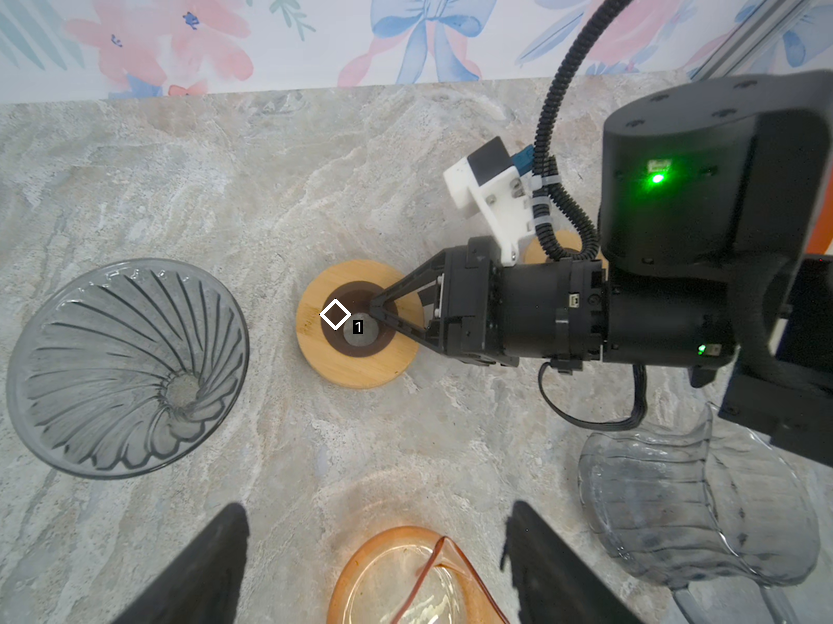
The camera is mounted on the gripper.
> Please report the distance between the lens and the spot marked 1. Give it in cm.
27.4 cm or so.
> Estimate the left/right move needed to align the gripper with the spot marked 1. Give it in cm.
It comes to 3.2 cm left.
